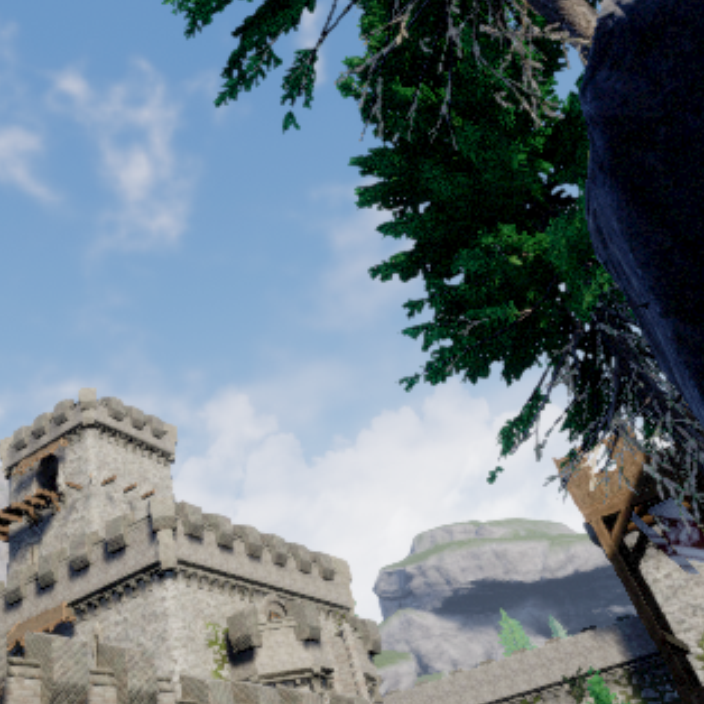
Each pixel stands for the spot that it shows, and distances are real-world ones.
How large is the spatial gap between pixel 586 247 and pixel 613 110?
19.4 feet

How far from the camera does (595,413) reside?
11.0 meters

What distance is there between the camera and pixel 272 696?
1122 inches

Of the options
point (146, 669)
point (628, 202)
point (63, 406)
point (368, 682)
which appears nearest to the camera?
point (628, 202)

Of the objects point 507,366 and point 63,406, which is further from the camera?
point 63,406

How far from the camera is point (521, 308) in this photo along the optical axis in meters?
10.6

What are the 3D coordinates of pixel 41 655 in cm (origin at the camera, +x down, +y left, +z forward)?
(873, 905, 2022)

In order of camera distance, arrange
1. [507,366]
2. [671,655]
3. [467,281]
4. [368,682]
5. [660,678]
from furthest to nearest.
[660,678] → [368,682] → [671,655] → [507,366] → [467,281]

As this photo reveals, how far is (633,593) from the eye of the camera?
90.6 feet

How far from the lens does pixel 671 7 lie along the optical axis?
3034 millimetres

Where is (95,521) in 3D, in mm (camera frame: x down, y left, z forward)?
(12384, 19103, 51392)

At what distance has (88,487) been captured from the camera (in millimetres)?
52825

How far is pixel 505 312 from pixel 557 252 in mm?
956

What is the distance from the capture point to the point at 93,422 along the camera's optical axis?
181 ft

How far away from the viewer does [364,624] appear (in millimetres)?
47388

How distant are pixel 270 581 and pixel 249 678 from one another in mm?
8377

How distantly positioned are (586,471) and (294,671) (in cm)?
2033

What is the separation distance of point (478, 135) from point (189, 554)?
1452 inches

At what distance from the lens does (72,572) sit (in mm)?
42347

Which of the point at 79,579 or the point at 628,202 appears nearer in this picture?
the point at 628,202

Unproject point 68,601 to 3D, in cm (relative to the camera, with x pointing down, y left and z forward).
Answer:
(1476, 1701, 4158)

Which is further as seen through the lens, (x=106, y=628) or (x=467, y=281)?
(x=106, y=628)

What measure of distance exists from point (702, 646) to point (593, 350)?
5408 cm
